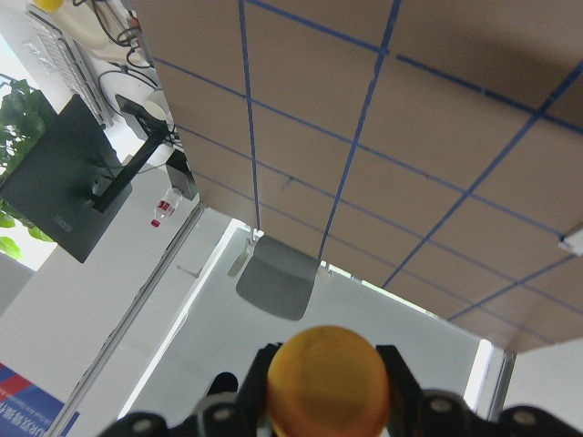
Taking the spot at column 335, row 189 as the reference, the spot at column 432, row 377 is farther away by 134.4 centimetres.
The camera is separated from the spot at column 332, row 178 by 100.5 centimetres.
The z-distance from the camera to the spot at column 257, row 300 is 236.8 centimetres.
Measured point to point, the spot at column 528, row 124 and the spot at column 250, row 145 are 62.2 centimetres apart.
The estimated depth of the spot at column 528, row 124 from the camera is 62.2 centimetres.
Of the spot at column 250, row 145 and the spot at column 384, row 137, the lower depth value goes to the spot at column 384, row 137.
